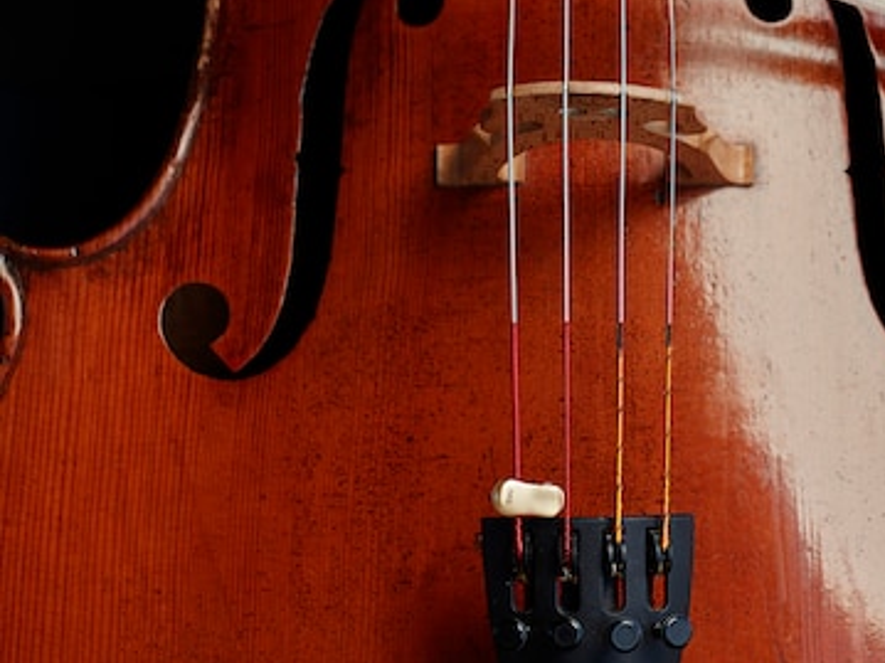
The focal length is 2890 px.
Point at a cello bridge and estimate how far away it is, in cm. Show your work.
Pixel: (590, 124)
Edge pixels: (437, 146), (750, 146)
Size in pixels = 750 − 437 = 313 px
Real size ≈ 9.0 cm
Distance from the camera = focal length × real size / size in pixels = 2890 × 9.0 / 313 = 83.1 cm
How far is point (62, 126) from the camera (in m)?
0.99
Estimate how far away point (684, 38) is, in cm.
87.4
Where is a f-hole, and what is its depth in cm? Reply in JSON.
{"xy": [314, 183], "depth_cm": 86.4}
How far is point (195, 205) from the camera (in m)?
0.86
